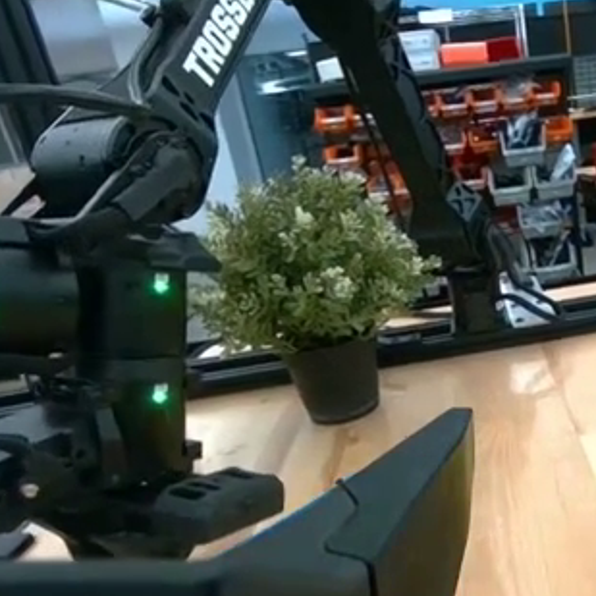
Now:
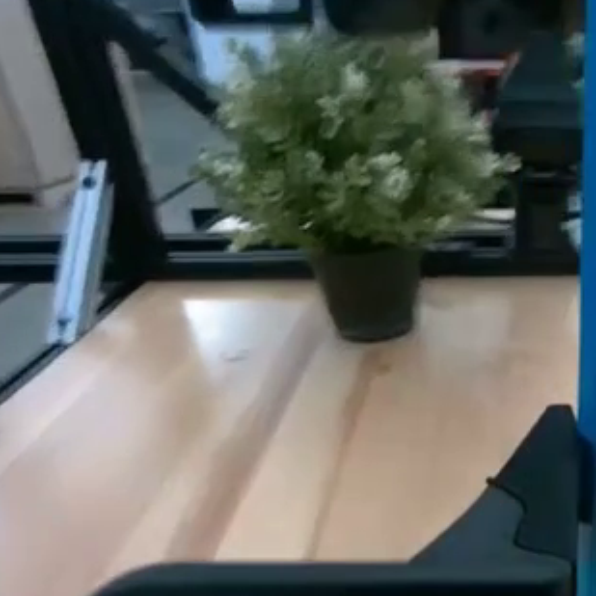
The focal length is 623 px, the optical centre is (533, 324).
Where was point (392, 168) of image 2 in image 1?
[338, 277]
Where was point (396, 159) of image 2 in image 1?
[340, 270]
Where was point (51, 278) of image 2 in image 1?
hidden
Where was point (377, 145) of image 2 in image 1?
[325, 262]
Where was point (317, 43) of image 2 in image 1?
[272, 195]
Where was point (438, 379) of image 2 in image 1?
[399, 440]
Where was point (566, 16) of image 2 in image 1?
moved
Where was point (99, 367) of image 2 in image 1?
hidden
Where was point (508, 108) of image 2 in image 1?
[431, 221]
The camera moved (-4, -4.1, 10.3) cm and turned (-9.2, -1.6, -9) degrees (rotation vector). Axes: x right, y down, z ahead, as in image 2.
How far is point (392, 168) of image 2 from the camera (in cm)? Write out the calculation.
Same point in image 1: (338, 277)
Lens distortion: small
Corrected for the turn = (338, 277) rotated by (9.2, 1.6, 9) degrees = (369, 146)
Disparity in x = 369 - 392 = -23 px
Pixels from centre = 369 - 533 = -164 px
Depth = (focal length × move right - pixels from centre × move ahead) / disparity = (623 × (-4) - (-164) × 10.3) / (-23) = (-2492 - (-1689.2)) / (-23) = -802.8 / (-23) = 34.9 cm
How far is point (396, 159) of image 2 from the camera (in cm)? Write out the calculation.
Same point in image 1: (340, 270)
Lens distortion: small
Corrected for the turn = (340, 270) rotated by (9.2, 1.6, 9) degrees = (372, 139)
Disparity in x = 372 - 396 = -24 px
Pixels from centre = 372 - 533 = -161 px
Depth = (focal length × move right - pixels from centre × move ahead) / disparity = (623 × (-4) - (-161) × 10.3) / (-24) = (-2492 - (-1658.3)) / (-24) = -833.7 / (-24) = 34.7 cm
